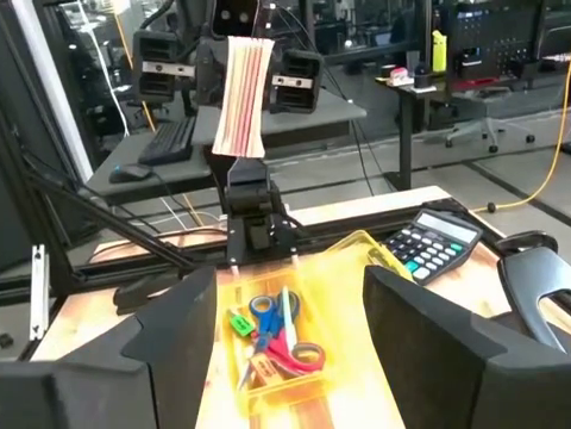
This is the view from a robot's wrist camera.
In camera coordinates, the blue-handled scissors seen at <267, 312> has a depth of 54.0 centimeters.
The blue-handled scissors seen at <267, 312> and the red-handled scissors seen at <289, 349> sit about 7.9 centimeters from each other.
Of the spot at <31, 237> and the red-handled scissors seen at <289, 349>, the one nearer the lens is the red-handled scissors seen at <289, 349>.
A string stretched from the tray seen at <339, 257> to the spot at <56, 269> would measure 49.0 centimeters.
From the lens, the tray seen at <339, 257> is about 66.0 centimeters away.
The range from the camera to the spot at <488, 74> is 216.1 centimeters.
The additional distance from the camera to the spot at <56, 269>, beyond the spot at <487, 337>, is 57.2 centimeters.
